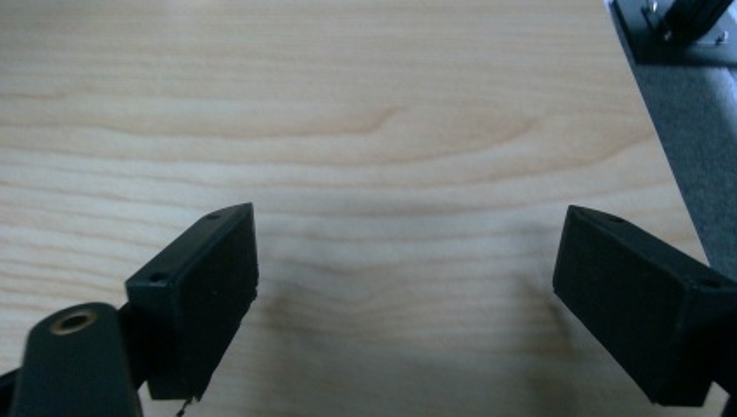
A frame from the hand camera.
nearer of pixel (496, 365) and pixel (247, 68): pixel (496, 365)
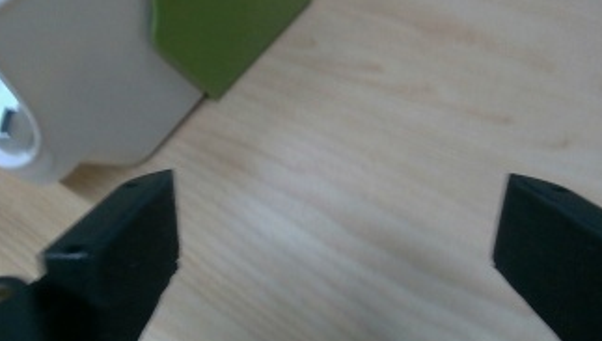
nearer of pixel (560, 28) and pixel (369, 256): pixel (369, 256)
